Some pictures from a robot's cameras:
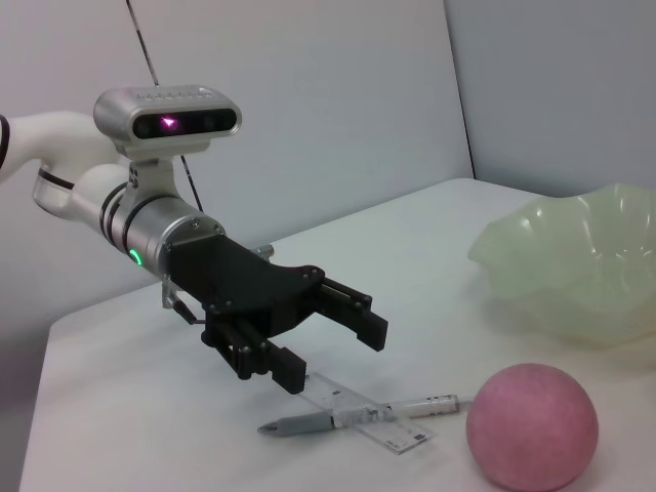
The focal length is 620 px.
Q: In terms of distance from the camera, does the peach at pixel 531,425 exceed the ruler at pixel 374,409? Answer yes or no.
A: no
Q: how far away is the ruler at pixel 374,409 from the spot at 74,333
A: In the real scene, the spot at 74,333 and the ruler at pixel 374,409 are separated by 17.7 inches, point to point.
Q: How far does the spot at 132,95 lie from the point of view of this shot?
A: The camera sees the spot at 132,95 at a depth of 15.2 inches.
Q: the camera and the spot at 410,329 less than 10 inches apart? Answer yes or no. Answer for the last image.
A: no
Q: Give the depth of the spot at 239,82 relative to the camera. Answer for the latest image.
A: The spot at 239,82 has a depth from the camera of 32.1 inches.
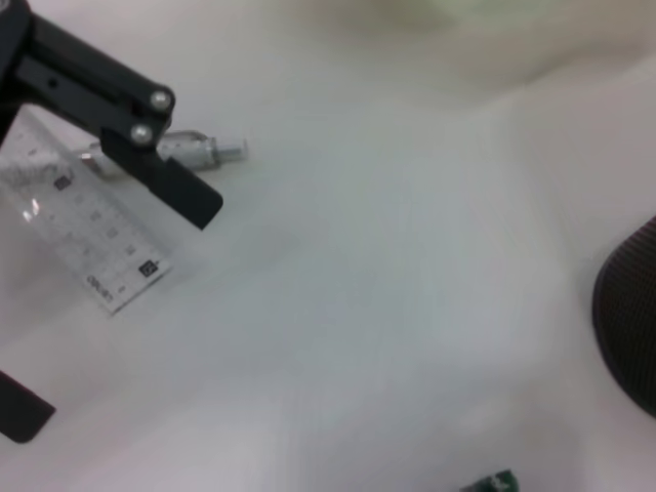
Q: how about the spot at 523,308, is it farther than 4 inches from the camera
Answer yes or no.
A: yes
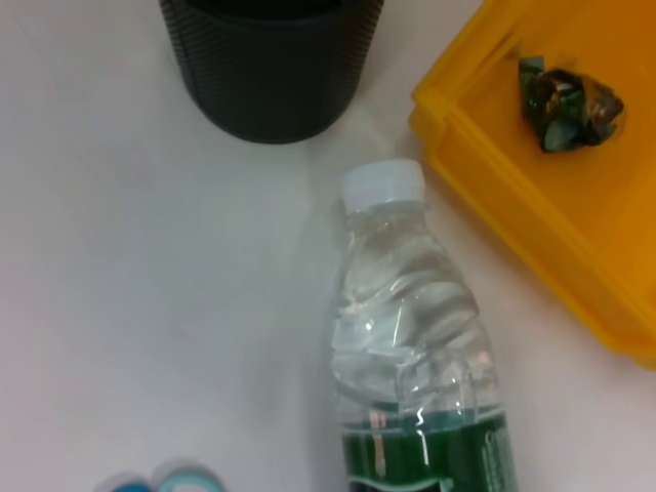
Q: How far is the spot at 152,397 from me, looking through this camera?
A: From the viewpoint of this photo, the spot at 152,397 is 9.8 inches away.
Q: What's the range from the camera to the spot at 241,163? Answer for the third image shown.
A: In camera coordinates, the spot at 241,163 has a depth of 10.6 inches.
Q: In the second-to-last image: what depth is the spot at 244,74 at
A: Along the camera's viewing axis, the spot at 244,74 is 10.2 inches out.
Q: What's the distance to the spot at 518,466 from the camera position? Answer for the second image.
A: From the lens, the spot at 518,466 is about 8.0 inches away.
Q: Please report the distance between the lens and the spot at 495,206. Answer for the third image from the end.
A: Looking through the camera, the spot at 495,206 is about 30.7 inches away.
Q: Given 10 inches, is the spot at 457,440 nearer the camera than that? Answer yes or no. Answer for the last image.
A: yes
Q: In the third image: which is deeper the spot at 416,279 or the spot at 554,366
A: Given the spot at 416,279 and the spot at 554,366, the farther one from the lens is the spot at 554,366.
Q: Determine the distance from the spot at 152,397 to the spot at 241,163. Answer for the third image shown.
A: The vector from the spot at 152,397 to the spot at 241,163 has a length of 4.1 inches.
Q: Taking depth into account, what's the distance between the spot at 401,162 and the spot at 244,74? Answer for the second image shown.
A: distance from the spot at 401,162 to the spot at 244,74 is roughly 3.0 inches
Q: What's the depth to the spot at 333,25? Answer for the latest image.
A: The spot at 333,25 sits 7.1 inches from the camera.
